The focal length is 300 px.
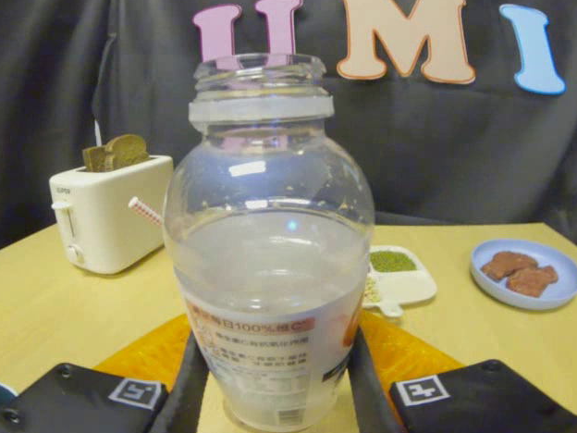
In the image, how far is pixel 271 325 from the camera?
0.080 m

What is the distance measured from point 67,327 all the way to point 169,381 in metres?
0.292

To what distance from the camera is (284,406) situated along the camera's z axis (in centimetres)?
10.4

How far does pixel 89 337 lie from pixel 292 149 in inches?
13.01

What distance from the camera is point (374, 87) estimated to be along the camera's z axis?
1.963 ft

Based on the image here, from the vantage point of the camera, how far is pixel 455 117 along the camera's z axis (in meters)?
0.570

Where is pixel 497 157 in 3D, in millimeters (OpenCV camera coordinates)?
(480, -142, 565)

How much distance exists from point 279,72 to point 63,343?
0.356 metres

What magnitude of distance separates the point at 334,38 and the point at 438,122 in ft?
1.070

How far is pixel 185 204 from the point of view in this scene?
0.262 ft

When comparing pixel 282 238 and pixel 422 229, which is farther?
pixel 422 229

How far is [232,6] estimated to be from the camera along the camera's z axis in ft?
1.999

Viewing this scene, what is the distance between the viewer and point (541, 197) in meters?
0.535

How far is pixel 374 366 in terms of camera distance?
9.3cm

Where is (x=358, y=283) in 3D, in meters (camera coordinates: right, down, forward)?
(0.021, 0.024, 0.089)

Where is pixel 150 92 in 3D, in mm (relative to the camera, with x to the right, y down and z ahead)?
(-406, -410, 751)

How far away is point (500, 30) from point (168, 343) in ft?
2.853

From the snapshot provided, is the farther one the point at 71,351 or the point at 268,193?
the point at 71,351

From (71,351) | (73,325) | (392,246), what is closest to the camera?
(71,351)

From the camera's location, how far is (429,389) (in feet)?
0.222

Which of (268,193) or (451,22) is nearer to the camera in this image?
(268,193)

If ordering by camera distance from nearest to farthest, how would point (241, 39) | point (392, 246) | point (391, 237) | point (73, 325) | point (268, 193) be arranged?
point (268, 193) → point (73, 325) → point (392, 246) → point (391, 237) → point (241, 39)

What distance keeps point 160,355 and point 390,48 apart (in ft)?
2.378
